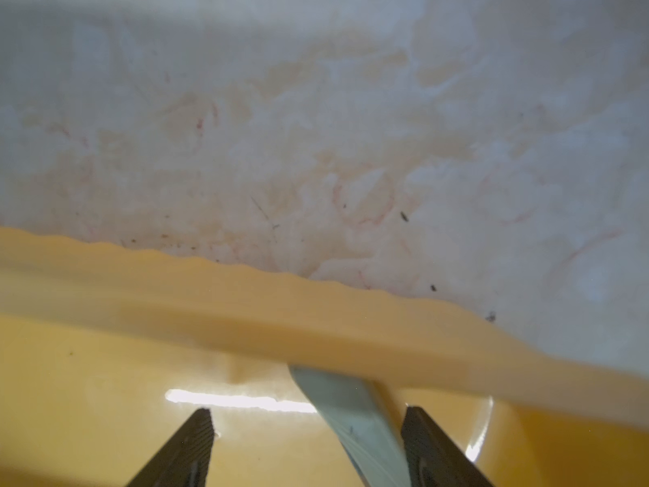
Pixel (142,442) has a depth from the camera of 10.8 centimeters.
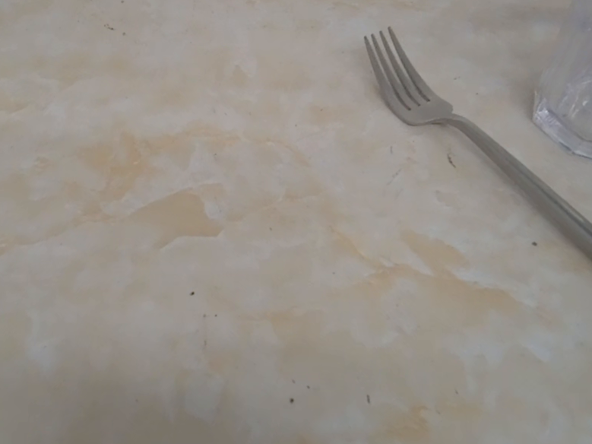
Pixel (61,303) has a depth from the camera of 19.0 centimeters.
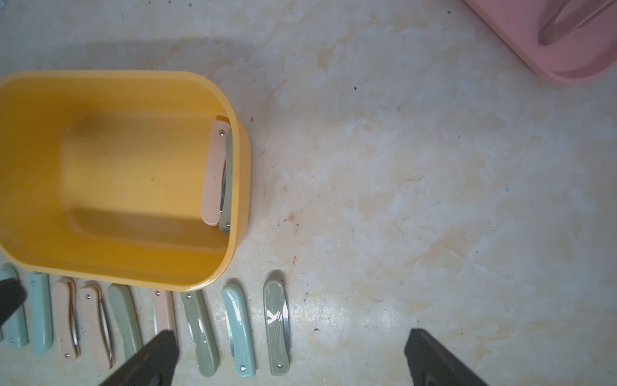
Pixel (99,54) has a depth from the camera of 25.0 centimeters.
